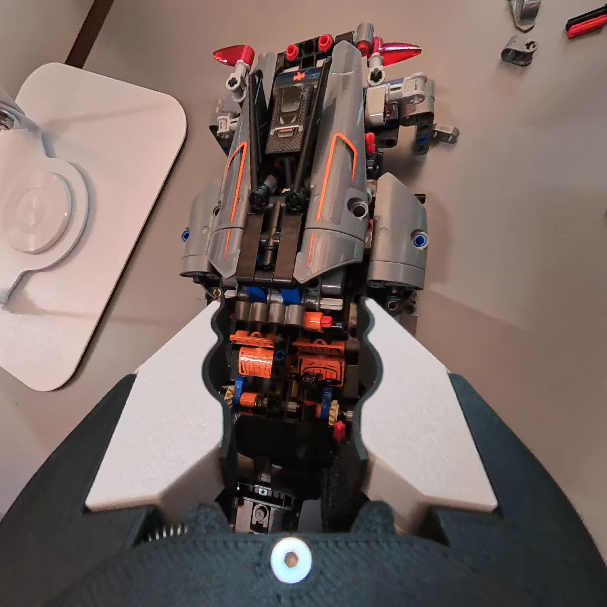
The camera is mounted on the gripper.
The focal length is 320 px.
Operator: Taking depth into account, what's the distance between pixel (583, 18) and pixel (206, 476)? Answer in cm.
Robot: 26.7 cm
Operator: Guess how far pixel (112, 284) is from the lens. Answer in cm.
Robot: 22.1 cm
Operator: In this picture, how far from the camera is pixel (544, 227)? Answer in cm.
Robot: 17.1 cm
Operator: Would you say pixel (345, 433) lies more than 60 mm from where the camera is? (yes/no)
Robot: Yes
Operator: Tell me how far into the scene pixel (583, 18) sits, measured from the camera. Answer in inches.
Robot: 7.2 in
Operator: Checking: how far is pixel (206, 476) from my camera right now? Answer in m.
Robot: 0.064 m
